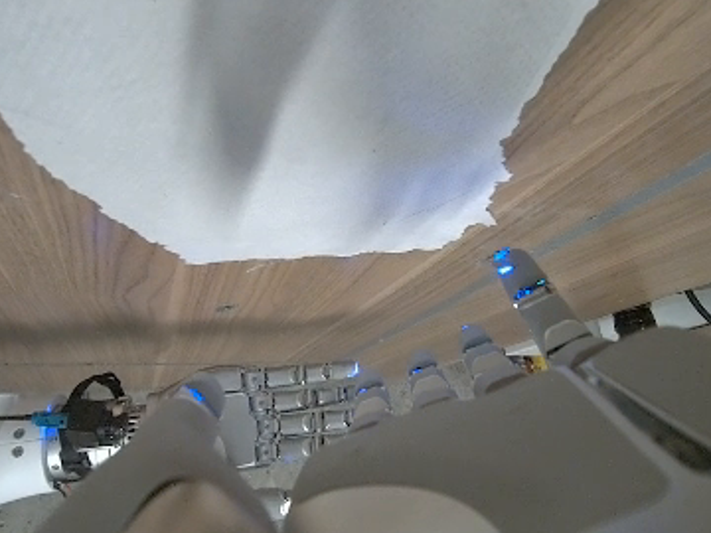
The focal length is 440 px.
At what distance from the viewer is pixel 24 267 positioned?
0.282 metres

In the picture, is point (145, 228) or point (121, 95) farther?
point (145, 228)

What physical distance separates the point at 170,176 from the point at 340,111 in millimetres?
87

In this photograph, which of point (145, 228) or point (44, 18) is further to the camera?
point (145, 228)

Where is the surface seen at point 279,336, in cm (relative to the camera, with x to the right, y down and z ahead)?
(-9.0, 7.7, 51.0)

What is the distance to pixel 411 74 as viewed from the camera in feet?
0.541

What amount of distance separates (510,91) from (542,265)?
0.219 m

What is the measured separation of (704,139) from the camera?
22.1 cm

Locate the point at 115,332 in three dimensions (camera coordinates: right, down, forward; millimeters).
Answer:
(-242, 62, 435)

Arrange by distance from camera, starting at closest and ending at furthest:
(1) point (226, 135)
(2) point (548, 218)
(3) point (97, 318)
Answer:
(1) point (226, 135), (2) point (548, 218), (3) point (97, 318)

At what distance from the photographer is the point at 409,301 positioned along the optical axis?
1.408 feet

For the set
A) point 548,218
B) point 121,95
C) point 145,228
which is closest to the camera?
point 121,95

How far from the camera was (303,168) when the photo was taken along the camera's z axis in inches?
8.29

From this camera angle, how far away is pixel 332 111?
17.8 centimetres

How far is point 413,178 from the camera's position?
22.7 cm

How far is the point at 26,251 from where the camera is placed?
0.261 meters

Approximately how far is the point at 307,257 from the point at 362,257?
0.131 feet

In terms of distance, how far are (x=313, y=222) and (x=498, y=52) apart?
135 mm

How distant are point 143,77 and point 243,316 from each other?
0.297m

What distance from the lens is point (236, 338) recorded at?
50.0 cm

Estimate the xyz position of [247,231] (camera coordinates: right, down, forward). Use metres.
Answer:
(-0.065, -0.019, 0.265)

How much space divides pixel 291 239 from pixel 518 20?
0.173 m
